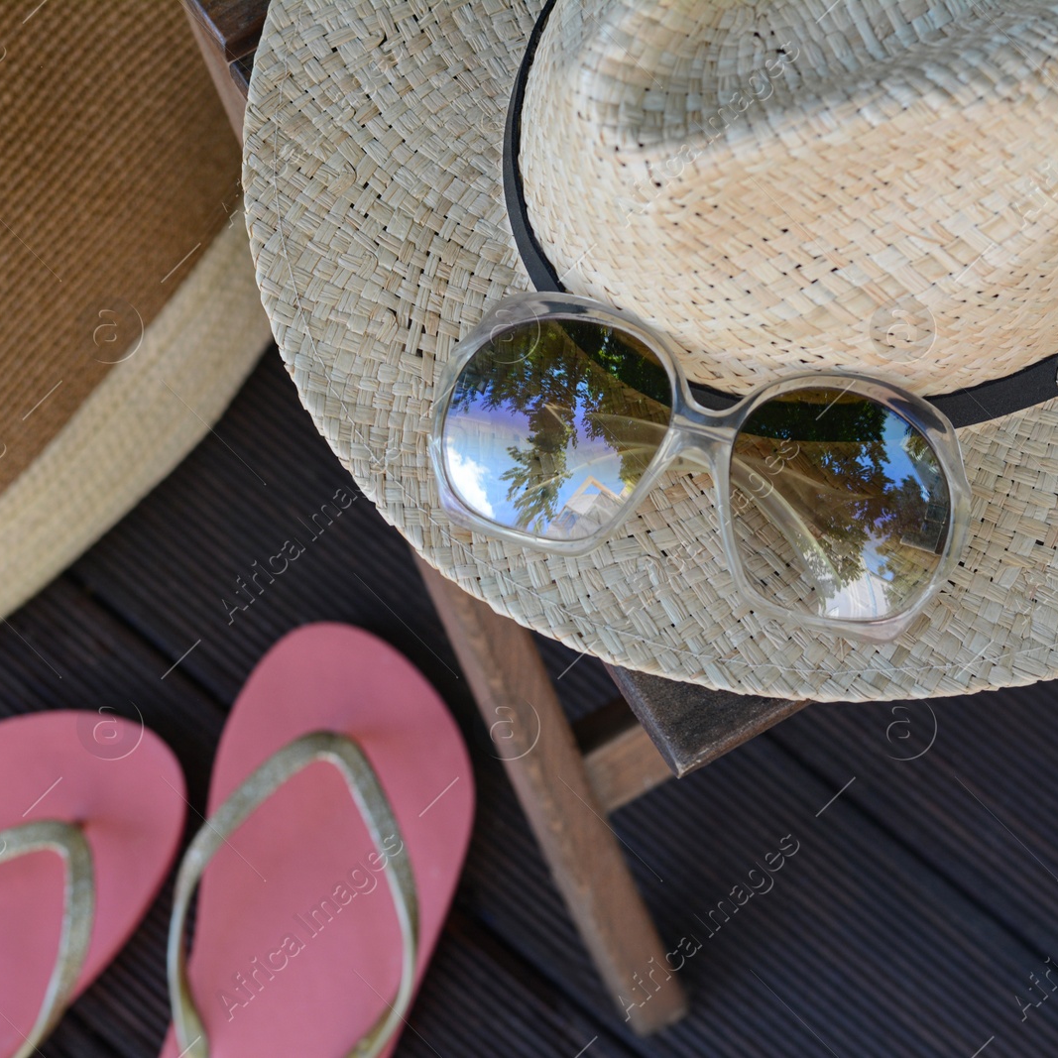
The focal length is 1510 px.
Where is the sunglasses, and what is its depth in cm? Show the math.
Position in the image: (764, 454)
Edges: (440, 388), (964, 534)
Size in pixels = sqrt((964 - 440)**2 + (534 - 388)**2) = 544 px
Real size ~ 14.3 cm
Distance = focal length * real size / size in pixels = 1510 * 14.3 / 544 = 39.7 cm
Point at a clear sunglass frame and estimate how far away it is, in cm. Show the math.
Position in the image: (705, 454)
Edges: (439, 378), (967, 526)
Size in pixels = sqrt((967 - 439)**2 + (526 - 378)**2) = 548 px
Real size ~ 14.1 cm
Distance = focal length * real size / size in pixels = 1510 * 14.1 / 548 = 38.9 cm
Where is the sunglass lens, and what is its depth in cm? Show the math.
Position in the image: (837, 505)
Edges: (773, 399), (900, 611)
Size in pixels = sqrt((900 - 773)**2 + (611 - 399)**2) = 247 px
Real size ~ 6.5 cm
Distance = focal length * real size / size in pixels = 1510 * 6.5 / 247 = 39.7 cm
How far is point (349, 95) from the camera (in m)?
0.427
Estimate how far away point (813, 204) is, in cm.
34.7
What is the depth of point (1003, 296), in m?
0.353
